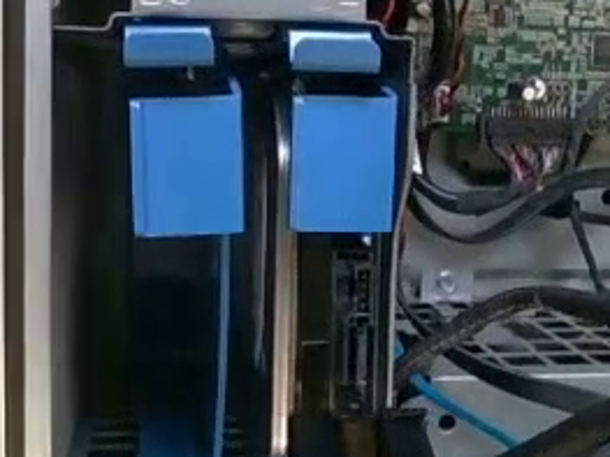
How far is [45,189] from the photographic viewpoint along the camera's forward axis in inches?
6.14

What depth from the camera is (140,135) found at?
0.17 m

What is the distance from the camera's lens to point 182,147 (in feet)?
0.56

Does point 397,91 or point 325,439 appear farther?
point 397,91

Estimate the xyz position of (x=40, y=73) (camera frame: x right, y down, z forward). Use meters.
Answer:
(-0.045, -0.026, 0.153)

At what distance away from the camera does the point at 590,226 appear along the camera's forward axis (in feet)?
1.13

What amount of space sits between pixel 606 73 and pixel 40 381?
23.8 centimetres

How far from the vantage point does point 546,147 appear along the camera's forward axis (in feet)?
1.06

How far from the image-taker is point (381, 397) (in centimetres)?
19.2

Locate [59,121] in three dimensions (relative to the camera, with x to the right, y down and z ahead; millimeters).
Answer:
(-44, -19, 161)

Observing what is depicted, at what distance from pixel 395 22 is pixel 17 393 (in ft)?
0.52

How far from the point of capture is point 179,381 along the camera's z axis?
290 millimetres

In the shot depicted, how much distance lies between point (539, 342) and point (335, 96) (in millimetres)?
141

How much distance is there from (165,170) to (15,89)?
0.103 ft

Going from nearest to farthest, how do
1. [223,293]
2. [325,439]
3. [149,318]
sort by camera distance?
[325,439], [223,293], [149,318]

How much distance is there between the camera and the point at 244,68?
185 millimetres
